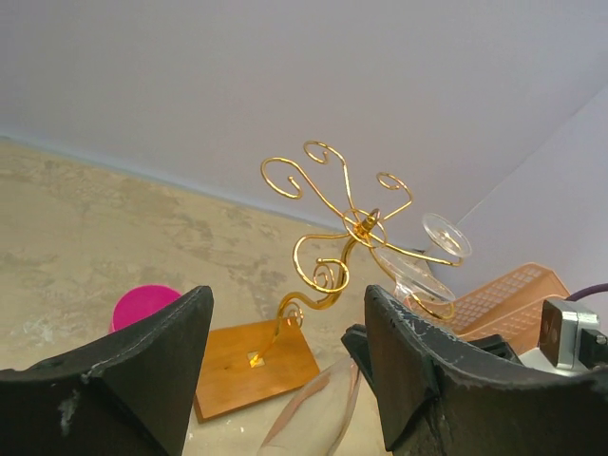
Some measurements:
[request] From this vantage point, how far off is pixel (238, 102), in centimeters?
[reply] roughly 69.4cm
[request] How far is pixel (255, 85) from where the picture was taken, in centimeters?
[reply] roughly 67.9cm
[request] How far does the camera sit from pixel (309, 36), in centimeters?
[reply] roughly 63.4cm
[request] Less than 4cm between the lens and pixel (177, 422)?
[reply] nope
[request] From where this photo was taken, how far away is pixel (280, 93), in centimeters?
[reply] roughly 69.9cm
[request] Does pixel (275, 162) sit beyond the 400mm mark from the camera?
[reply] yep
